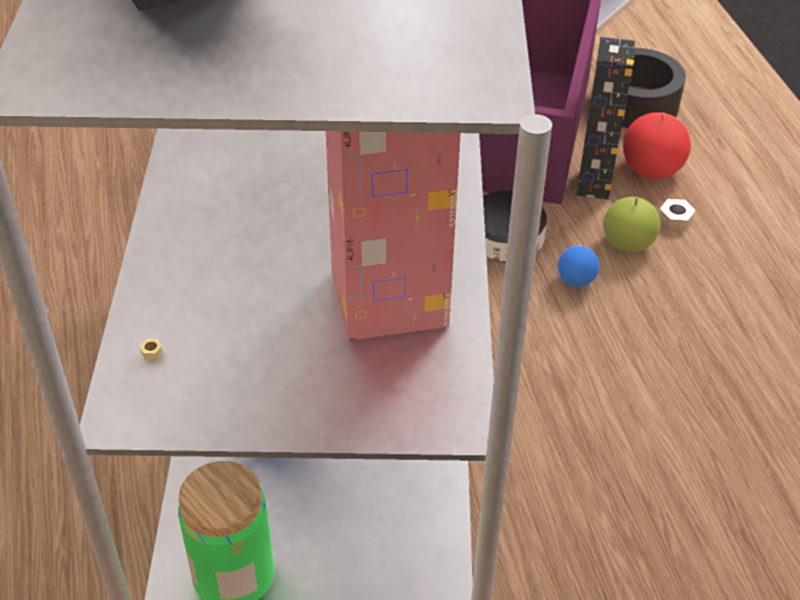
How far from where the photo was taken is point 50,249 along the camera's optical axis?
4.104 feet

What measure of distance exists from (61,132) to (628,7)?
78.0cm

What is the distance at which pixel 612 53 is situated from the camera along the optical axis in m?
1.20

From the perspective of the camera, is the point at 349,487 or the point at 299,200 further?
the point at 349,487

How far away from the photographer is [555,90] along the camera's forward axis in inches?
57.57

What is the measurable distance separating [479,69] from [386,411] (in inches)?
10.32

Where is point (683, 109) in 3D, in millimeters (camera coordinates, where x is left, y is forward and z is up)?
(-351, 1442, 236)

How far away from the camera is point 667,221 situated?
50.33 inches

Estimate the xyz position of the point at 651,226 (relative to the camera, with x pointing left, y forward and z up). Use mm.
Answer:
(-264, 1222, 77)

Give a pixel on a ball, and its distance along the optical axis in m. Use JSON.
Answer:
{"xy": [578, 266], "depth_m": 1.188}

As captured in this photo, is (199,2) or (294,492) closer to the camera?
(199,2)

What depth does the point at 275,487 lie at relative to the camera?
102.8 cm

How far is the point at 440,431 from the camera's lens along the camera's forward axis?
0.75 metres

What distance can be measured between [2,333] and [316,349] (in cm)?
50.1

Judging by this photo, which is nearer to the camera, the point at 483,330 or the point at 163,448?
the point at 163,448

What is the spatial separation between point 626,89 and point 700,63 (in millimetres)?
351

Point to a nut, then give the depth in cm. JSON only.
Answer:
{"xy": [149, 345], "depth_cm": 79.3}

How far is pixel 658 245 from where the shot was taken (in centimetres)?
126.5

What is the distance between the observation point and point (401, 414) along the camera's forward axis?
2.483 feet
